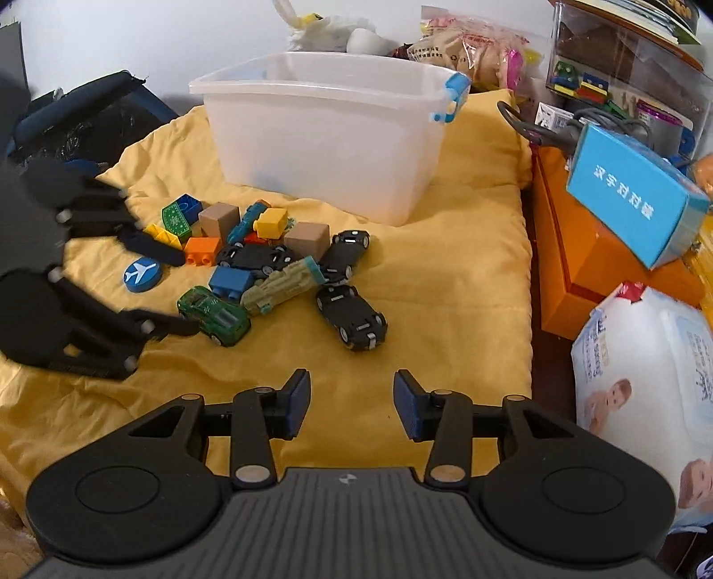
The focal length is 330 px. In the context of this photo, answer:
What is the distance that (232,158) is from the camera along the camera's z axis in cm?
34.3

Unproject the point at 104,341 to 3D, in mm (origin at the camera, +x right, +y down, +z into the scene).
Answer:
(-120, 21, 129)

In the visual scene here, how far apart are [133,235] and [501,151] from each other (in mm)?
425

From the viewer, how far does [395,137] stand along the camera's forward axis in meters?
0.246

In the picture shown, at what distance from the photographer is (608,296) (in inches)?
7.54

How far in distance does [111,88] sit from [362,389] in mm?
847

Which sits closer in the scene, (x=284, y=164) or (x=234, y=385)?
(x=234, y=385)

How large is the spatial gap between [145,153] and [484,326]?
1.769 feet

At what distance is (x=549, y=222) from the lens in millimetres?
292

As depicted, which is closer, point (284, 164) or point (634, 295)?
point (634, 295)

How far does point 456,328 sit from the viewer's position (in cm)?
22.6

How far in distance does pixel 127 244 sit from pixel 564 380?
319 millimetres

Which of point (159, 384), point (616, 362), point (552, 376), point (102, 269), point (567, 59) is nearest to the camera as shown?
point (616, 362)

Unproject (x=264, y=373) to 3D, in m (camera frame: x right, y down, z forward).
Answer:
(-0.054, 0.048, 0.201)

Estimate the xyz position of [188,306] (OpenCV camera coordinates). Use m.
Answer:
(-0.118, 0.006, 0.223)

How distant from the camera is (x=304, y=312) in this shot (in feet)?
0.776

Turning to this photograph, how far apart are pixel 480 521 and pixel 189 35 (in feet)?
3.958

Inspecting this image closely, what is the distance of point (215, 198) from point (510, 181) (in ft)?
1.163

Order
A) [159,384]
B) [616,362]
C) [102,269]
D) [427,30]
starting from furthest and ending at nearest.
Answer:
[427,30]
[102,269]
[159,384]
[616,362]

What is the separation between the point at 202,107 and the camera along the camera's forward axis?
509 millimetres

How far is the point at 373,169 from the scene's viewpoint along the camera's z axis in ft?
0.915

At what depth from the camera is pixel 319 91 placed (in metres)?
0.225

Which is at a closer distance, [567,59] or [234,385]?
[234,385]
